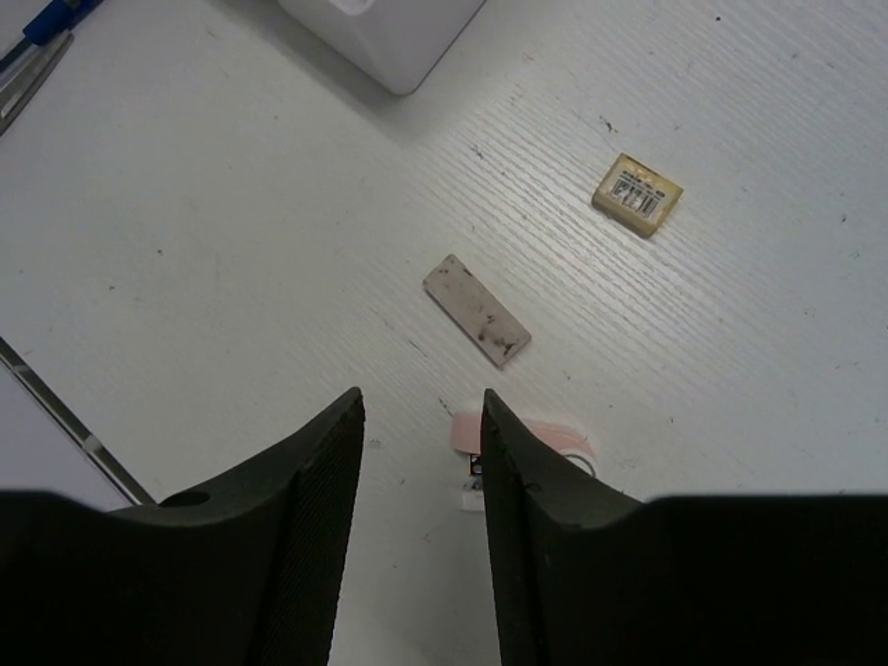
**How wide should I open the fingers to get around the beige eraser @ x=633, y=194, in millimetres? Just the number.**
31

